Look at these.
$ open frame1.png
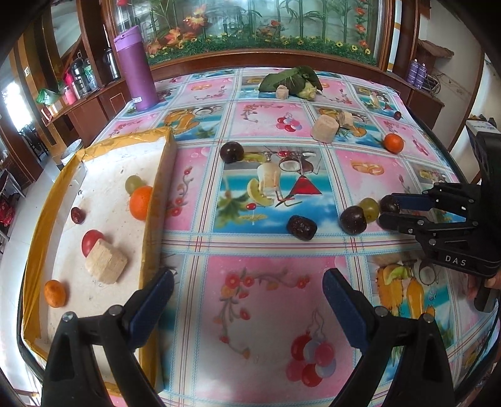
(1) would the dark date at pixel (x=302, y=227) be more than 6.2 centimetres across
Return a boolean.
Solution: False
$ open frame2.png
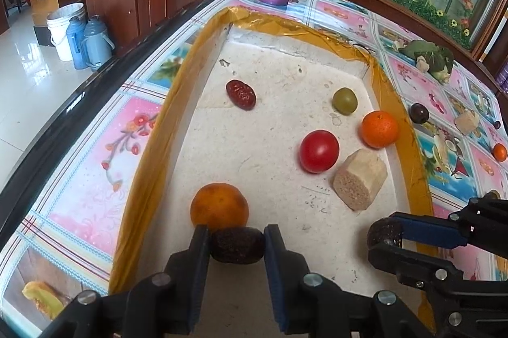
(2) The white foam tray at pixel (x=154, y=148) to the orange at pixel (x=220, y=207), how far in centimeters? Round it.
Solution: 4
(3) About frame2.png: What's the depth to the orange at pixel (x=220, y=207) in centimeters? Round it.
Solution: 12
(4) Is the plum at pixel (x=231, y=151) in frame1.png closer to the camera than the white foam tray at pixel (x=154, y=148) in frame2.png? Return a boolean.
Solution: False
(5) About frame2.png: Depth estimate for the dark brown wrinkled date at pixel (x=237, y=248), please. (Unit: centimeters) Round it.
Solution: 11
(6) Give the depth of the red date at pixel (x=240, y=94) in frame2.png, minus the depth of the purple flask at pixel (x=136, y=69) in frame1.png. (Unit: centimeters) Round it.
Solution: -7
